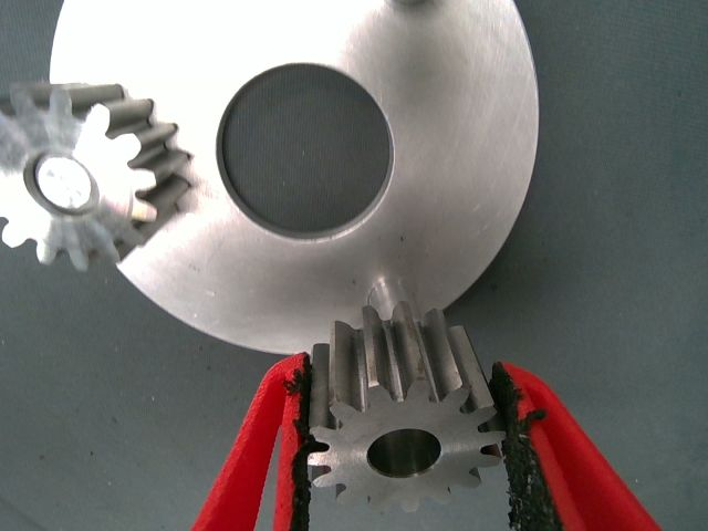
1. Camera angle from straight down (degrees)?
26
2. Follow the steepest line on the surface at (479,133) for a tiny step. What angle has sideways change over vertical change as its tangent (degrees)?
89
